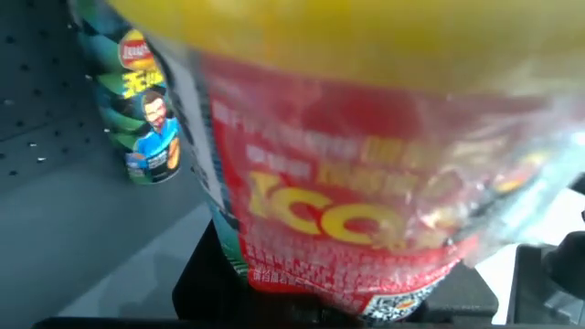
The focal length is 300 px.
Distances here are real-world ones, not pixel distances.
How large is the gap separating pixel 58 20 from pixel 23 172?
16.1cm

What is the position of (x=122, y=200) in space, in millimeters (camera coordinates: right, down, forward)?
(-186, 40, 332)

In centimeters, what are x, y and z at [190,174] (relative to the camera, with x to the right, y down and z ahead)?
(-12.6, 1.2, 37.9)

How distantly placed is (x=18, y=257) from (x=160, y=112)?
0.180 meters

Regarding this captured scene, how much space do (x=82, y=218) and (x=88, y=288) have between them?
79 millimetres

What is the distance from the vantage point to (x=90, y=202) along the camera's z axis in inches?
12.68

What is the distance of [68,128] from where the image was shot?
0.334m

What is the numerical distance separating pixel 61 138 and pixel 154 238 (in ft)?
0.520

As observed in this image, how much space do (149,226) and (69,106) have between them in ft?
0.512

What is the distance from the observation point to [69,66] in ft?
0.998

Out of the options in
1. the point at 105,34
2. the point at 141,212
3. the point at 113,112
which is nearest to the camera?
the point at 105,34

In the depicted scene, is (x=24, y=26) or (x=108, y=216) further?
(x=108, y=216)

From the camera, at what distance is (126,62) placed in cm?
24.8

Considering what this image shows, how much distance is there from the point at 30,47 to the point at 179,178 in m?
0.186

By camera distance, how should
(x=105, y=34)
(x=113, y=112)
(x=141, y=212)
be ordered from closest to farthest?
(x=105, y=34)
(x=113, y=112)
(x=141, y=212)

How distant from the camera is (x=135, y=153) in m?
0.309

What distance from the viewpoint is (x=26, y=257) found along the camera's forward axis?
0.883 ft

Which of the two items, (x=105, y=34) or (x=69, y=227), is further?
(x=69, y=227)

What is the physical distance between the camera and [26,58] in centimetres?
27.3

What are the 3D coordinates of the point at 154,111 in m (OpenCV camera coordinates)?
(-0.133, -0.051, 0.294)

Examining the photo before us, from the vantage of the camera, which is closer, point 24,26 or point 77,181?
point 24,26

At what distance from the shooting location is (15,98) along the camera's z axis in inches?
11.03

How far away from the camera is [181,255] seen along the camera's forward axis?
0.980 ft
